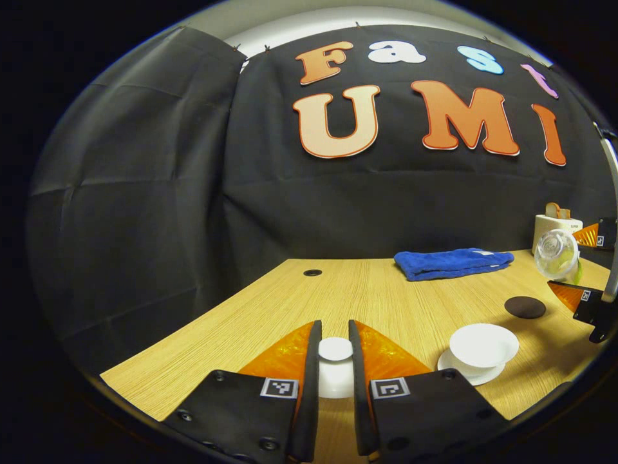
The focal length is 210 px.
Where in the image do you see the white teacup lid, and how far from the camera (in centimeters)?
(335, 362), 9.4 centimeters

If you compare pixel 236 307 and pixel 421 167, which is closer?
pixel 236 307

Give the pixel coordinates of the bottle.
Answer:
(555,253)

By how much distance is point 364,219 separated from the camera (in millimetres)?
676

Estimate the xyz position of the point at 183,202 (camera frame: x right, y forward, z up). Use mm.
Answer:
(-398, 560, 104)

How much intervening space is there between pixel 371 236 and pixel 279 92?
776 millimetres

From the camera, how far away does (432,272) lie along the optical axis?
0.47 m

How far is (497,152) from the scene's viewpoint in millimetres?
418

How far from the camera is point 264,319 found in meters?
0.37

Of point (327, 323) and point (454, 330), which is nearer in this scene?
point (454, 330)

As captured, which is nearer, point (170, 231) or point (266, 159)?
point (170, 231)

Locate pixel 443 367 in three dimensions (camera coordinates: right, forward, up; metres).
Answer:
(0.156, 0.156, -0.189)

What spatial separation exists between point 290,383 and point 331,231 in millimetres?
673

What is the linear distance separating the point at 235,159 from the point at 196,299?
600 millimetres

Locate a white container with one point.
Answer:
(557,225)

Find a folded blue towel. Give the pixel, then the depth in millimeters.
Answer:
(452, 262), 469 millimeters

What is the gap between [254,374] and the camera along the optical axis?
3.03 inches

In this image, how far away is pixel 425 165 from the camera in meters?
0.56

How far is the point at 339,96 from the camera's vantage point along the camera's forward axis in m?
0.61

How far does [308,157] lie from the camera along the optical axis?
0.70 metres

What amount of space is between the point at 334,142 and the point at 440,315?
666 millimetres

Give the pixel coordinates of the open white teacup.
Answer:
(483, 345)

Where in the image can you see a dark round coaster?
[524, 307]
